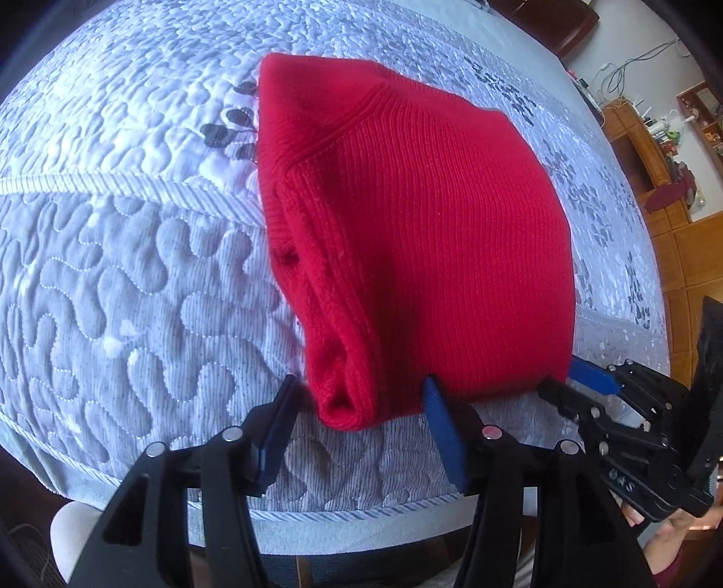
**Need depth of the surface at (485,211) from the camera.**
14.2cm

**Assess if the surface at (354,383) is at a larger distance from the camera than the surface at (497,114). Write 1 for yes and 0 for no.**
0

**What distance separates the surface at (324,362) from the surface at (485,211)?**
12.1cm

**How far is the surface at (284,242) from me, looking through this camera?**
11.8cm

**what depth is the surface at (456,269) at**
13.5cm

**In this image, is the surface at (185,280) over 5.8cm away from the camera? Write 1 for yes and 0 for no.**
1

